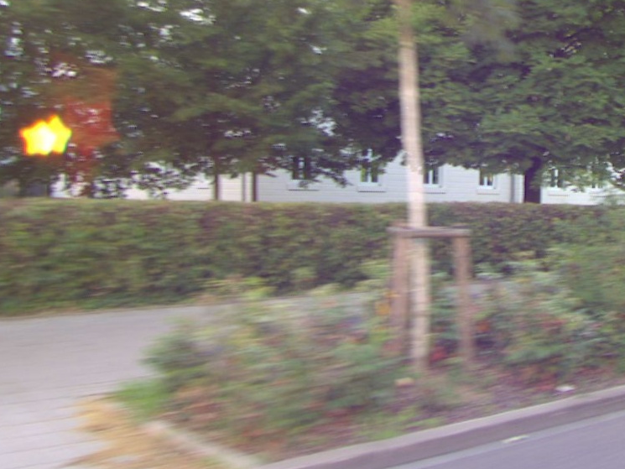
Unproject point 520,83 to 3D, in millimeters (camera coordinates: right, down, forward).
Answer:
(4470, -3113, 17320)

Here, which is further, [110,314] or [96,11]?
[96,11]

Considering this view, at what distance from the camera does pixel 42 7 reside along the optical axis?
1749cm

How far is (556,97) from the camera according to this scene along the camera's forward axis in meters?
16.6

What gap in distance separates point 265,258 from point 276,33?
4993 millimetres

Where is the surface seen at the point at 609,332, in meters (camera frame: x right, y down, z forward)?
(2.69, 0.86, 7.29)

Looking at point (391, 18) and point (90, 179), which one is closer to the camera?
point (391, 18)

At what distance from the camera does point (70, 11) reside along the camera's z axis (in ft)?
54.0

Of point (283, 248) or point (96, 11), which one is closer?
point (283, 248)

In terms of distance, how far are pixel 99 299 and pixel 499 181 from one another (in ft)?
90.0

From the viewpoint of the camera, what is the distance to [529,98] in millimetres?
17494

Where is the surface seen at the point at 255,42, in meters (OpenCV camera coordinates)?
(-0.99, -3.33, 15.18)

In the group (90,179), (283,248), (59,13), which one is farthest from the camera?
(90,179)

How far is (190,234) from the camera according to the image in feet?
36.6

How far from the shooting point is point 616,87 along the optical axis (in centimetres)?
1656

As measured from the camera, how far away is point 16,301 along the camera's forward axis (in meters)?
10.2

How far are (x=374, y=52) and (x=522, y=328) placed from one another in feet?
37.1

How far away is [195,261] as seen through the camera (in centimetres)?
1118

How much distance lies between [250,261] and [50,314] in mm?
2709

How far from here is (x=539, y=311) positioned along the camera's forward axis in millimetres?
6438

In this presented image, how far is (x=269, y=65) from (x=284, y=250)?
611 cm

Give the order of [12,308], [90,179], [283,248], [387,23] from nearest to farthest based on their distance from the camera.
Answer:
[387,23] → [12,308] → [283,248] → [90,179]

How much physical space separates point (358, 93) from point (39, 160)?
22.6 ft
